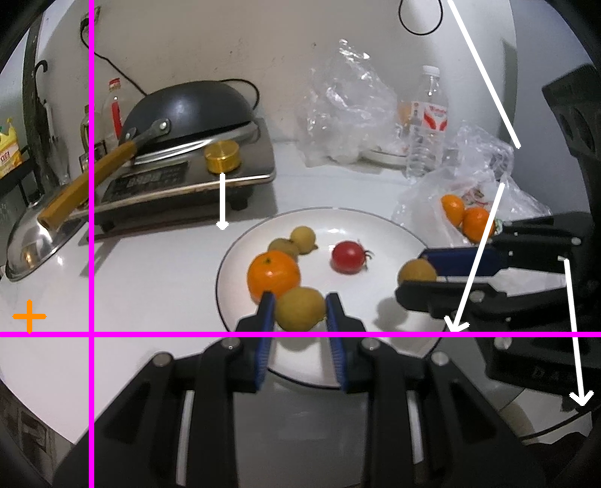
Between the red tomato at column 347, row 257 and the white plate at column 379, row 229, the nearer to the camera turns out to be the red tomato.
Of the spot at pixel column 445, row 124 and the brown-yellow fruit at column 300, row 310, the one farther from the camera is the spot at pixel column 445, row 124.
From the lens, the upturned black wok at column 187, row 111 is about 30.0 cm away.
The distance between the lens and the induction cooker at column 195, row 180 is 22.6 cm.
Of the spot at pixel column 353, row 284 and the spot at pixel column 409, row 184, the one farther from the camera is the spot at pixel column 409, row 184.
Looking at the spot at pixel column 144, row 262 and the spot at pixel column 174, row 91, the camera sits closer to the spot at pixel column 144, row 262.
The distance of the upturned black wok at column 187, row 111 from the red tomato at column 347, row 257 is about 33.7 cm.
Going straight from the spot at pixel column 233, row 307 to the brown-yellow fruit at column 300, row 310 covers 6.4 cm.
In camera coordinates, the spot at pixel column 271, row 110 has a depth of 56.9 cm.
